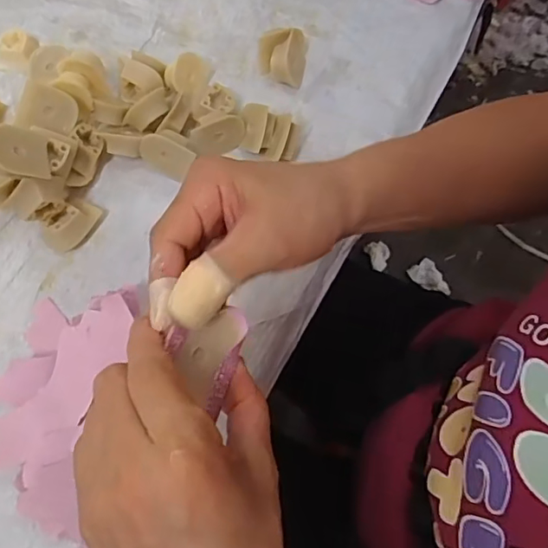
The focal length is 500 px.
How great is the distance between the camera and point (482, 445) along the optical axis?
10.33 inches

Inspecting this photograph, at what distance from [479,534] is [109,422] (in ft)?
0.533

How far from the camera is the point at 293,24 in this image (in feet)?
1.694

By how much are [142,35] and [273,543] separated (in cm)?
46.7

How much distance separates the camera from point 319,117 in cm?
47.5

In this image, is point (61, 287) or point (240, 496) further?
point (61, 287)

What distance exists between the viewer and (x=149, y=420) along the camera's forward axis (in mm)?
199

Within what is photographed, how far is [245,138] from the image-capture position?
0.450m

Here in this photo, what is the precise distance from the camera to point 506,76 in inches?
55.81

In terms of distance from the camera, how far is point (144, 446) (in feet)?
0.643

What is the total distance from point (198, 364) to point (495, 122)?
0.232 m

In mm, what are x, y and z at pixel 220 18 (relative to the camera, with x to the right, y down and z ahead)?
(-57, -272, 500)

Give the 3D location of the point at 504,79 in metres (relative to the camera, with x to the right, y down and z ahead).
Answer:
(0.616, -0.538, 1.418)

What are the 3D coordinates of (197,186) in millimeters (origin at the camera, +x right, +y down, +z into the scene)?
(-38, -43, 242)

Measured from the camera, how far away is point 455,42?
517mm

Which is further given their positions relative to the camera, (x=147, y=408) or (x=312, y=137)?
(x=312, y=137)

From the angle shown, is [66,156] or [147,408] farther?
[66,156]

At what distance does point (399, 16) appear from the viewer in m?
0.528

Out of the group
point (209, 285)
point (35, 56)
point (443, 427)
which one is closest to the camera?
point (209, 285)

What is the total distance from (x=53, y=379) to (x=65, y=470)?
0.056 metres

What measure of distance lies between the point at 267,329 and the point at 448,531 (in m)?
0.173

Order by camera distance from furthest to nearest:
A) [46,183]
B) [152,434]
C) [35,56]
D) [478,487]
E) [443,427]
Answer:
1. [35,56]
2. [46,183]
3. [443,427]
4. [478,487]
5. [152,434]

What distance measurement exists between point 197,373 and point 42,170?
0.219m
